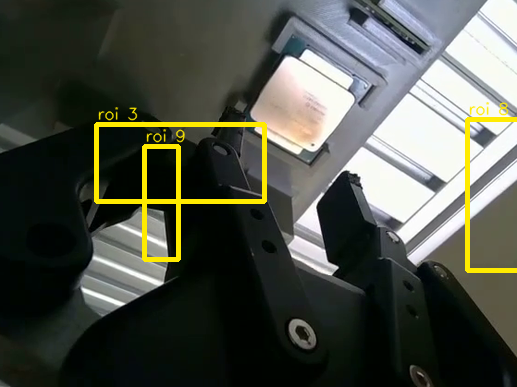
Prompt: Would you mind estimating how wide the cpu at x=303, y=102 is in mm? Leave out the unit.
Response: 42

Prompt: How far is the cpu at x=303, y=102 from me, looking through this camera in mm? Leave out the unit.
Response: 179

